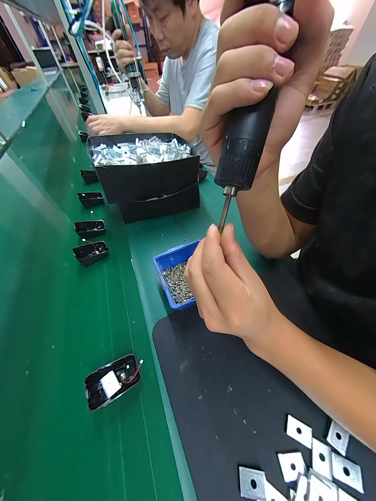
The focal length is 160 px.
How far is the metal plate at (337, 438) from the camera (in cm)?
19.8
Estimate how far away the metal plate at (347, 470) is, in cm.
18.3
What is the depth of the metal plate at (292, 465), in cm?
18.8
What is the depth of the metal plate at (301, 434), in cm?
20.4
